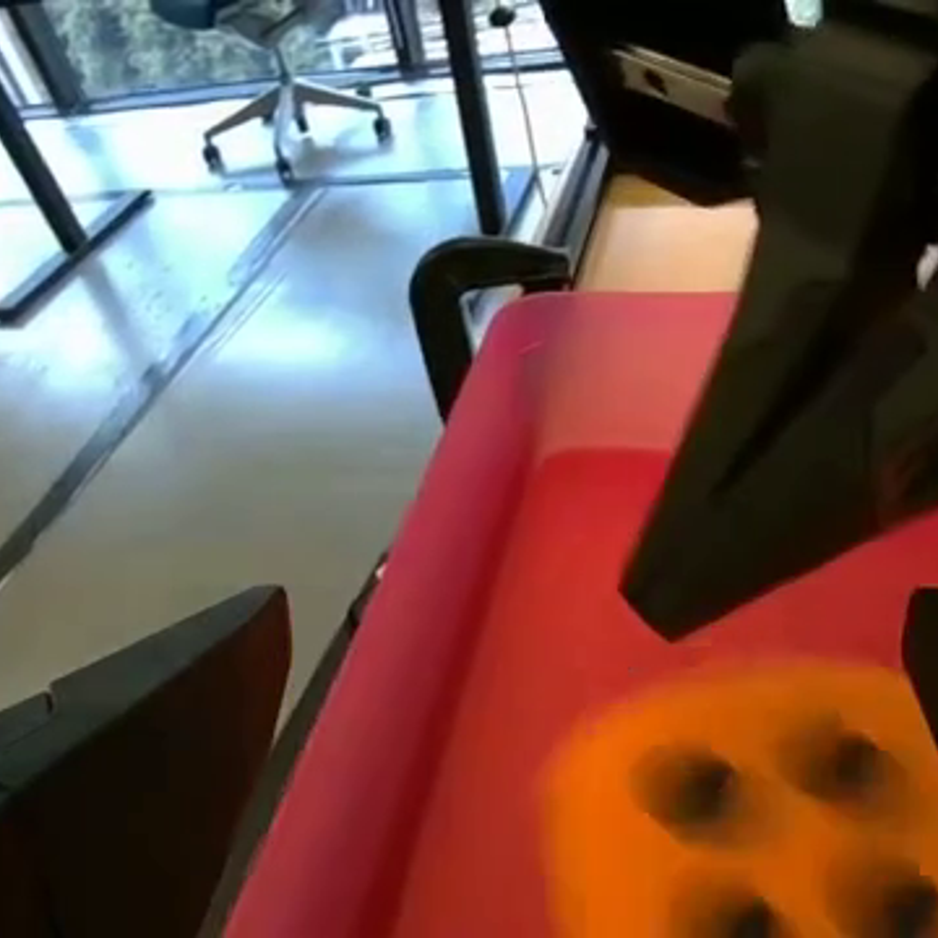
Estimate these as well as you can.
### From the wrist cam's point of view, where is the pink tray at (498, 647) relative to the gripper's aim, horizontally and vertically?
Left by 1.5 cm / down by 9.1 cm

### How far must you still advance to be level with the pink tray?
14.5 cm

